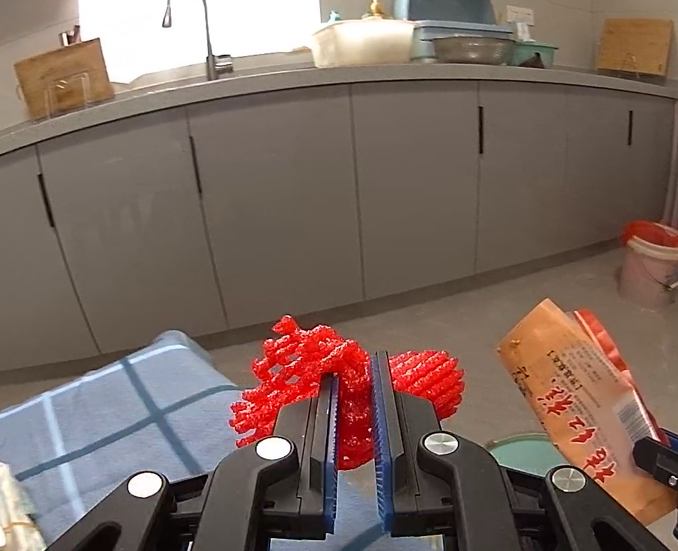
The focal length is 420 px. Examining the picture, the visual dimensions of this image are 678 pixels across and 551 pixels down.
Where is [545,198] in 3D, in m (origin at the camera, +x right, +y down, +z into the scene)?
(0.750, -0.277, 1.366)

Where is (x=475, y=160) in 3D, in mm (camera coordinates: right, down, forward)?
(424, -358, 1220)

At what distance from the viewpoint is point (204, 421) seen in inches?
13.55

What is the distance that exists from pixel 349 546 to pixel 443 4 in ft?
5.440

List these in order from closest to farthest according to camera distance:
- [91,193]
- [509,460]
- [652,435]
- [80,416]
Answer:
[652,435] → [80,416] → [509,460] → [91,193]

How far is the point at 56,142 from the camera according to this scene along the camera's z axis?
0.857 meters

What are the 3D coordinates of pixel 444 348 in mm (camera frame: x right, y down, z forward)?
(308, 217, 1193)

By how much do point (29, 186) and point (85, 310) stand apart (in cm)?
39.7

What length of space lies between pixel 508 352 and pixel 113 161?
102.5 centimetres

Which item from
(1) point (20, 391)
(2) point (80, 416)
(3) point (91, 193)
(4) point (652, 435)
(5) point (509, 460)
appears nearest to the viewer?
(4) point (652, 435)

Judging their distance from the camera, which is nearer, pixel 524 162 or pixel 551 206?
pixel 524 162

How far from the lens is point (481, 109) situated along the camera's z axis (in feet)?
3.779

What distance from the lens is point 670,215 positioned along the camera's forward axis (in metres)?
1.530

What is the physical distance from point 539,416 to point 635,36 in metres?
2.208

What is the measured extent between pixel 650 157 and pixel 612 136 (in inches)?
13.74

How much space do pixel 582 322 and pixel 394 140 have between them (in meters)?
0.985

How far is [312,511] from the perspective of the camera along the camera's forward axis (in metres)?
0.063

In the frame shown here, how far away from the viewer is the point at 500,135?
47.56 inches

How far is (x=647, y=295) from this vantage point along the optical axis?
1186mm

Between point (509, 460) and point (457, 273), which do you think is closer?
point (509, 460)

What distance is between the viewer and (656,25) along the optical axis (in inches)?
50.81

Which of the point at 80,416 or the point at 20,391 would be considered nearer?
the point at 80,416

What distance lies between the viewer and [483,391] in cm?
101.9
